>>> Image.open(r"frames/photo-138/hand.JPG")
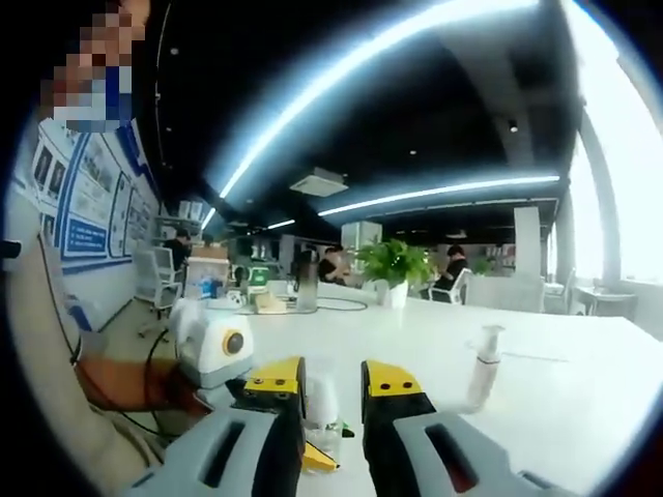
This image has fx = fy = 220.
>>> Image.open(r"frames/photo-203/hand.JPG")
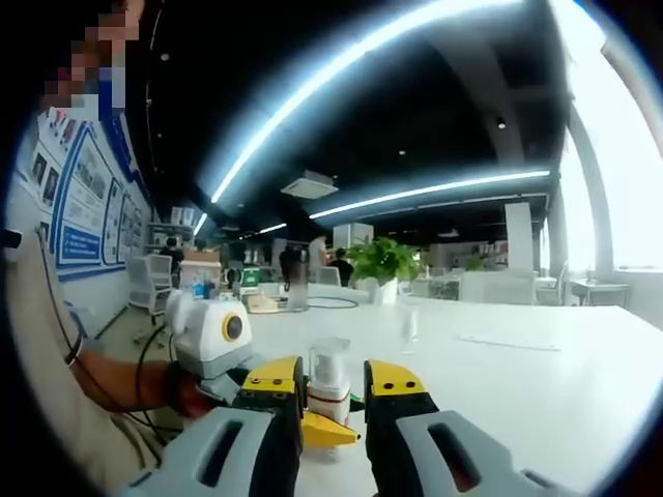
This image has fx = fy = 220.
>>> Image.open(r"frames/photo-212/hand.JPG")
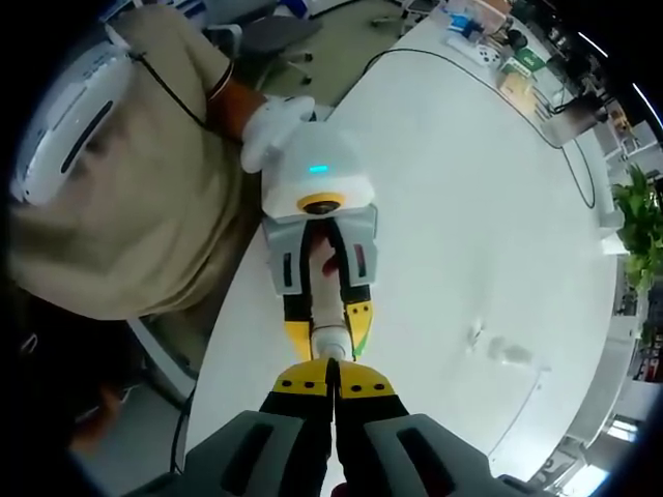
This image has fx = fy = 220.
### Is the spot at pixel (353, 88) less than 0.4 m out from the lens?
Yes

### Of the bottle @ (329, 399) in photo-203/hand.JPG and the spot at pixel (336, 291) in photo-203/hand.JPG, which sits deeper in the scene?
The spot at pixel (336, 291) in photo-203/hand.JPG

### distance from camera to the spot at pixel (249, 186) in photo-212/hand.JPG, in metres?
0.27 m

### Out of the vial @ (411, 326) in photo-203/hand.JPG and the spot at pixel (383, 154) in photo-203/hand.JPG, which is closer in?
The vial @ (411, 326) in photo-203/hand.JPG

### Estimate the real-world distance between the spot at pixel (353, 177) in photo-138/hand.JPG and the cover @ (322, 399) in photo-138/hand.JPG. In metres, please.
4.04 m

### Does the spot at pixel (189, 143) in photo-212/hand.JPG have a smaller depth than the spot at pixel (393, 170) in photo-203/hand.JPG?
Yes

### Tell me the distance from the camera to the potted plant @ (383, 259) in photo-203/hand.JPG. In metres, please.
0.94 m

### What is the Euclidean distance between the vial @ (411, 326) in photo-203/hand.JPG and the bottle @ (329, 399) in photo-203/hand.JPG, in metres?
0.21 m

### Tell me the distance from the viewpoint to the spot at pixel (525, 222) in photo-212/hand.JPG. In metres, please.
0.28 m

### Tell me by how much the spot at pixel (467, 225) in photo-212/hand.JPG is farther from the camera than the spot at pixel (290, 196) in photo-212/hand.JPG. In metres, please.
0.15 m

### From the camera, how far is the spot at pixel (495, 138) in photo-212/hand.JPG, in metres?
0.29 m

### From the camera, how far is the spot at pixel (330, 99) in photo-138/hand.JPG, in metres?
2.06 m

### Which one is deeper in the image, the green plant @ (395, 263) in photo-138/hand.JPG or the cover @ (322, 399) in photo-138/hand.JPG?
The green plant

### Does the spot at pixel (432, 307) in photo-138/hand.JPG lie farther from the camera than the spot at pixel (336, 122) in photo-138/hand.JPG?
No

